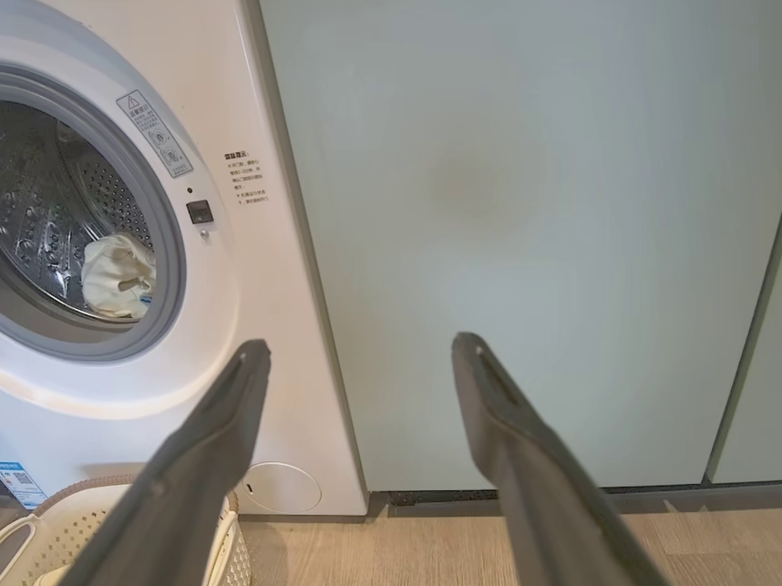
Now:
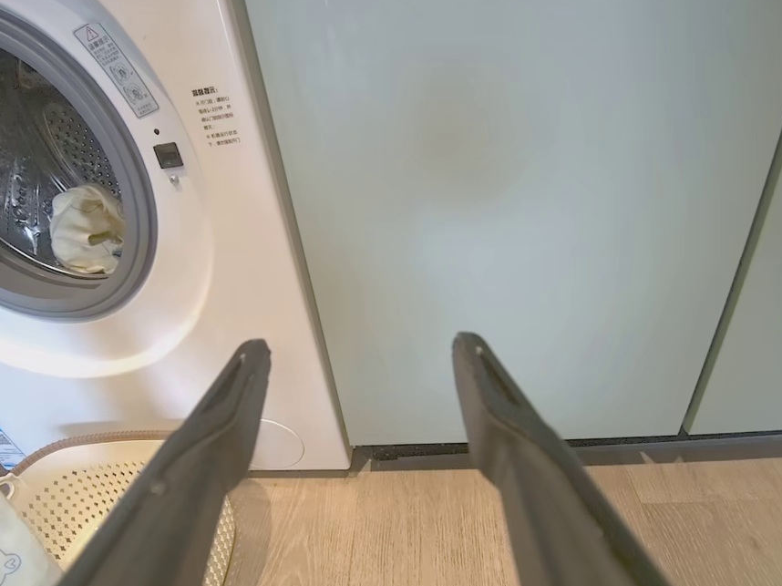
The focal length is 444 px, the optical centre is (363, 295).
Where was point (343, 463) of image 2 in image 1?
[360, 509]
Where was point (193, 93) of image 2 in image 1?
[226, 156]
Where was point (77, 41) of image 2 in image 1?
[119, 108]
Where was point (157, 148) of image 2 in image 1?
[189, 205]
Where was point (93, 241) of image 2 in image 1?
[122, 286]
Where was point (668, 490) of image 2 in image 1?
[694, 541]
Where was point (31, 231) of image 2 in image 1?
[62, 275]
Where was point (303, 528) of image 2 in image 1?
[321, 575]
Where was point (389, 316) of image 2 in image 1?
[408, 363]
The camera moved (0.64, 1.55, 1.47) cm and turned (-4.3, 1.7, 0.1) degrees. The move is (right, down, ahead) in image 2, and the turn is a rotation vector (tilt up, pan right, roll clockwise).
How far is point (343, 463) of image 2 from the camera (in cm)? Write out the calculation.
In image 1: (360, 509)
Lens distortion: small
With the camera's turn undone = (360, 509) rotated by (4.3, -1.7, -0.1) degrees = (347, 469)
Parallax in y = 469 - 463 = 6 px, too small to triangulate
Estimated depth ~ 63.3 cm
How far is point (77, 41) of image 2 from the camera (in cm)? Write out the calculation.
In image 1: (119, 108)
Lens distortion: too large to triangulate
Estimated depth ~ 36.5 cm
